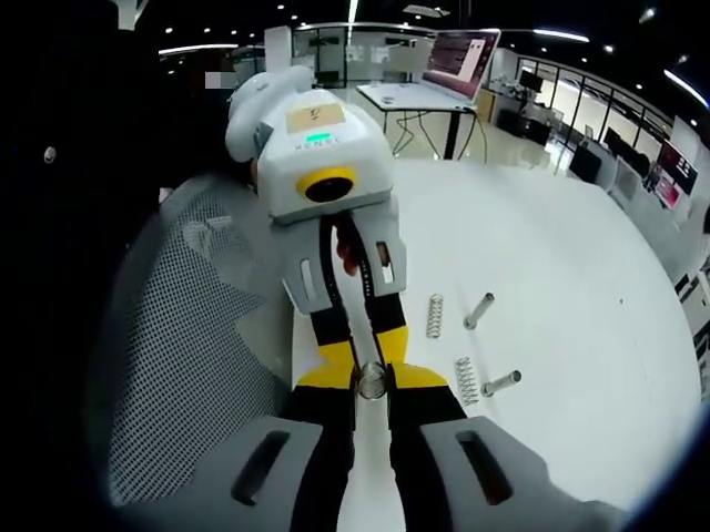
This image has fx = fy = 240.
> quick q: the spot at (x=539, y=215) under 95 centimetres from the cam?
yes
